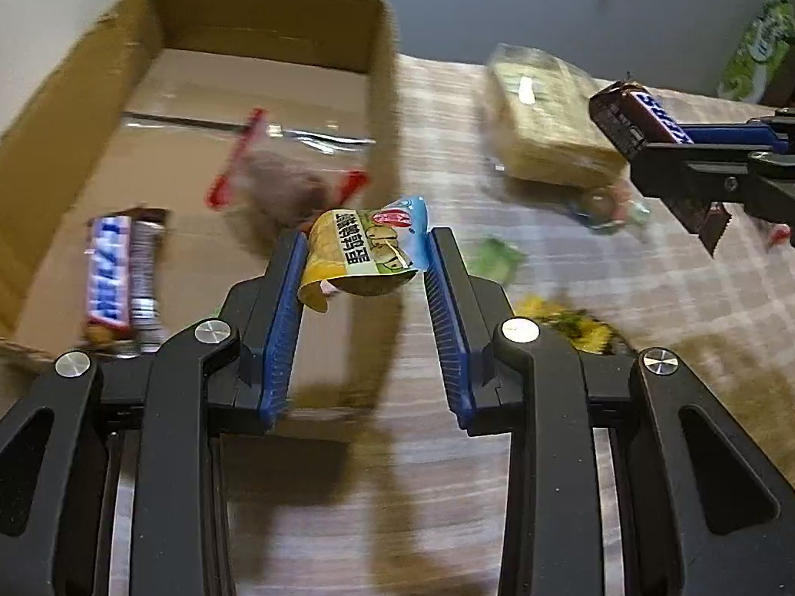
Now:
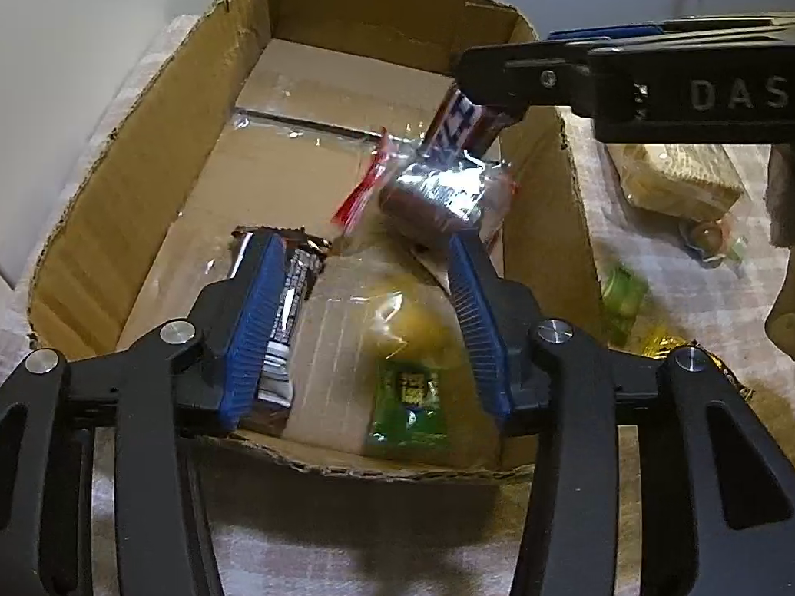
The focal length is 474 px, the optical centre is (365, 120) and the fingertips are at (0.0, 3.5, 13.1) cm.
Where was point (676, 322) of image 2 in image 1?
[559, 290]
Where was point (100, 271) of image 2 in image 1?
out of view
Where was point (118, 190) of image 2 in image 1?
[11, 183]
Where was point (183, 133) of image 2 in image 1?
[72, 135]
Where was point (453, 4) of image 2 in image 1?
out of view
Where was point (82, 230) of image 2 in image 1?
out of view
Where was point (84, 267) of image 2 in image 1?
out of view
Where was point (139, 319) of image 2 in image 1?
[38, 295]
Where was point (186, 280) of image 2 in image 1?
[74, 261]
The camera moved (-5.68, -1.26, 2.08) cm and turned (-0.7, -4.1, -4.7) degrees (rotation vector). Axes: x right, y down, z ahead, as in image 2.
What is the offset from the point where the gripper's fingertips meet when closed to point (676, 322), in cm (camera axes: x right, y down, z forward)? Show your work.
In image 1: (559, 290)
Lens distortion: too large to triangulate
Estimated depth ≈ 19.8 cm
Right of the camera ≈ 16.8 cm
Down from the camera ≈ 10.9 cm
Offset = (right, down, depth) − fingertips = (16.8, 10.9, 19.8) − (0.0, 3.5, 13.1) = (16.8, 7.4, 6.7) cm
Between the fingers? no
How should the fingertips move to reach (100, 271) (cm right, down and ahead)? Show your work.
In image 1: out of view, so can't triangulate
Estimated depth ≈ 14.3 cm
Right of the camera ≈ -9.4 cm
Down from the camera ≈ 5.4 cm
Offset = (right, down, depth) − fingertips = (-9.4, 5.4, 14.3) − (0.0, 3.5, 13.1) = (-9.4, 1.9, 1.2) cm
Between the fingers? no
